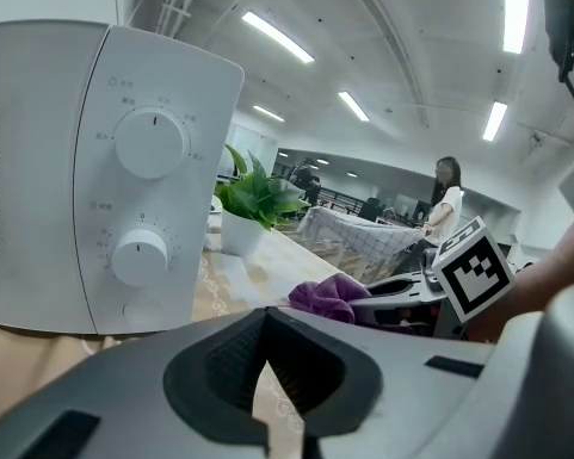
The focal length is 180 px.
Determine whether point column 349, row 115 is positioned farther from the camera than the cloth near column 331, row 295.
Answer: Yes
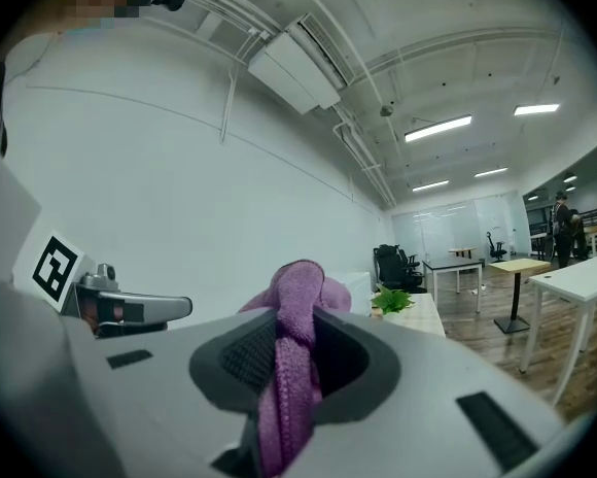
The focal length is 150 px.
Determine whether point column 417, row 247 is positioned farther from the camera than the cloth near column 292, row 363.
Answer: Yes
